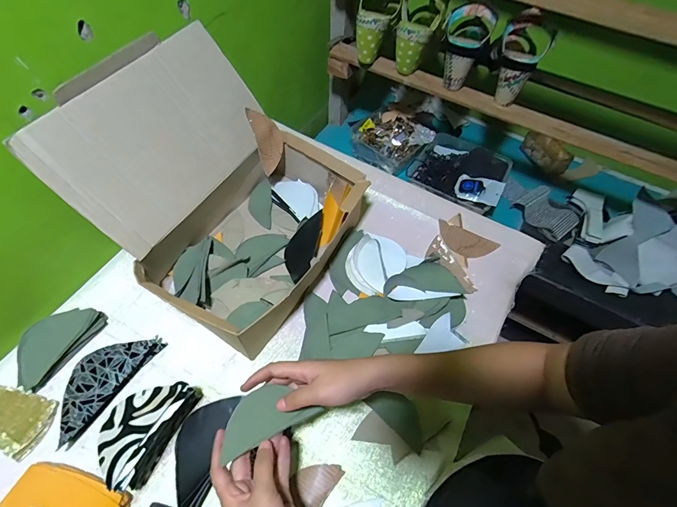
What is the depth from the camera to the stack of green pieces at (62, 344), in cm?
51.9
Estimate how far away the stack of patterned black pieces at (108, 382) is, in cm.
50.5
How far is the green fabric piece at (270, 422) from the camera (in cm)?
40.6
